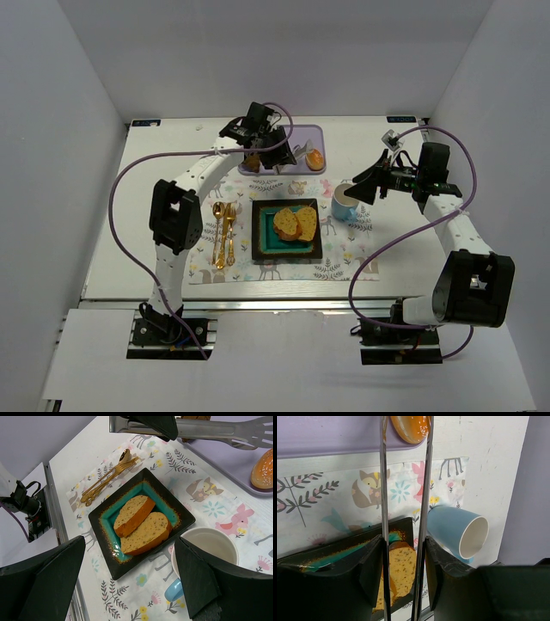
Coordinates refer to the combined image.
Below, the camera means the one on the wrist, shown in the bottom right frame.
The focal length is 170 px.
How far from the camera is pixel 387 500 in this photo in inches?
10.16

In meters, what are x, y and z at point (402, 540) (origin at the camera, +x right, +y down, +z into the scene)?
(-0.015, 0.038, 0.313)

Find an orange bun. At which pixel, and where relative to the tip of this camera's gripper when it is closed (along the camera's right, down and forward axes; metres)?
(409,424), offset (0.004, -0.144, 0.073)

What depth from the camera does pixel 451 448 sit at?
0.327 m

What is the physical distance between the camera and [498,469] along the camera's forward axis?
1.471 ft

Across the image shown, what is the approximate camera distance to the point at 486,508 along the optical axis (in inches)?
18.85

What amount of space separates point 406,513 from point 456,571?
0.814 ft

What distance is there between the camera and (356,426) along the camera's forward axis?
219 millimetres

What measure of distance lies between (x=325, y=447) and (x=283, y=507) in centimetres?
9.0

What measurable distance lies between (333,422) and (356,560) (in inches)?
7.58

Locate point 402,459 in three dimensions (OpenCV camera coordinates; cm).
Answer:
(-1.3, -10.0, 27.4)

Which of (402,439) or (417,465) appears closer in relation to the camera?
(402,439)

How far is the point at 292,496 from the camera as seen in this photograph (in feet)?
0.677

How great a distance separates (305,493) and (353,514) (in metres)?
0.070

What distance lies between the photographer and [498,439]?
0.406 meters

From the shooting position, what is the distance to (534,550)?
59.5 cm

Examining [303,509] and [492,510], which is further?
[492,510]

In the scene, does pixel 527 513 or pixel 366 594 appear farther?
pixel 527 513
